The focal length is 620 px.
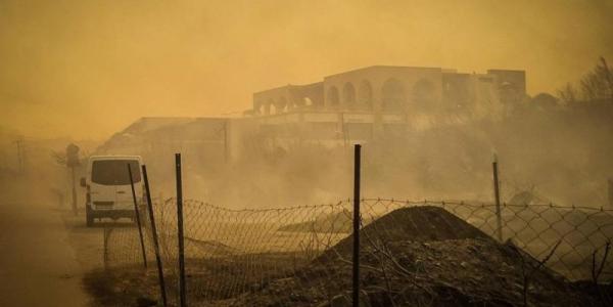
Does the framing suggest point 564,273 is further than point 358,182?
Yes

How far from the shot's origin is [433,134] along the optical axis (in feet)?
146

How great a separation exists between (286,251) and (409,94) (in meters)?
37.7

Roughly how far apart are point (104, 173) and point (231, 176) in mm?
23301

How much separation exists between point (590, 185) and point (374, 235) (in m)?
25.0

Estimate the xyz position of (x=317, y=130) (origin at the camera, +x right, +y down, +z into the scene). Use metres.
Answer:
(0.81, -1.73, 46.84)

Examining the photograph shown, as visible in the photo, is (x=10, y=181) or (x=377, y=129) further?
(x=10, y=181)

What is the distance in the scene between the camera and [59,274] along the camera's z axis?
11.4 meters

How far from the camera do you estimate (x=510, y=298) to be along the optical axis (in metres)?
5.59

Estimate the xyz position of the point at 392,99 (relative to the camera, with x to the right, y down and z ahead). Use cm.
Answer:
(711, -442, 5125)

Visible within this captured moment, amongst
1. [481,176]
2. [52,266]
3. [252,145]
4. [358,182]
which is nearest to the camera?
[358,182]

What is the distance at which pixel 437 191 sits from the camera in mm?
37812

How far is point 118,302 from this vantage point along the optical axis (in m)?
8.59

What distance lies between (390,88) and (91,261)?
135 feet

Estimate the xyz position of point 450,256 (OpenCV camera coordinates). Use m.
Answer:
(1.57, 1.13, 6.82)

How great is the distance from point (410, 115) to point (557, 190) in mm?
18237

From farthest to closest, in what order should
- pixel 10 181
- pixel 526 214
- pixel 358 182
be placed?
pixel 10 181 > pixel 526 214 > pixel 358 182

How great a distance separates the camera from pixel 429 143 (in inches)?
1716

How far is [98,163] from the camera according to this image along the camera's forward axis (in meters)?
21.0

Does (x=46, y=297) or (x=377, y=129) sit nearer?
(x=46, y=297)

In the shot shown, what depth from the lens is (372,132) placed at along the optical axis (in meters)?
48.4

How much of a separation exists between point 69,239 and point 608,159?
2654cm

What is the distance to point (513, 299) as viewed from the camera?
5598 mm
